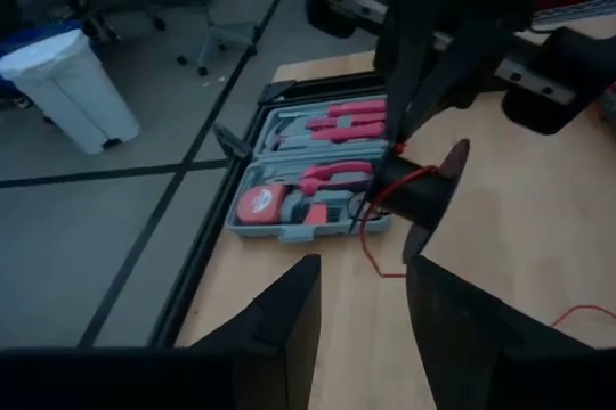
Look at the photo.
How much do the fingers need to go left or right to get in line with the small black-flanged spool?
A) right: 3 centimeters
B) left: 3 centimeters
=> A) right: 3 centimeters
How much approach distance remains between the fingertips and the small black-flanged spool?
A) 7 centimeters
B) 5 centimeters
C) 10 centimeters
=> A) 7 centimeters
